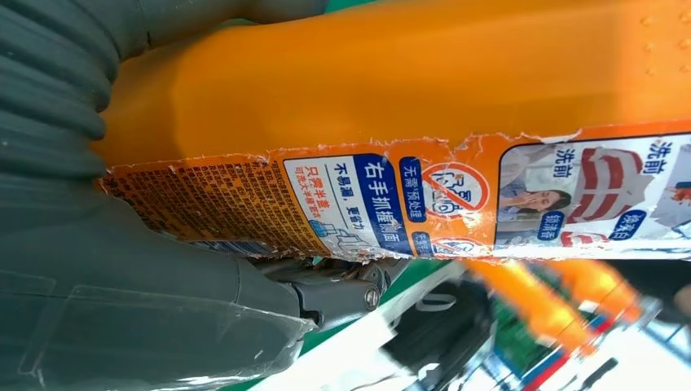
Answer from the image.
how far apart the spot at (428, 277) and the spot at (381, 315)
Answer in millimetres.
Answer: 128 millimetres
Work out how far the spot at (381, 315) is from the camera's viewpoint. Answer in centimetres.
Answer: 72.3 centimetres
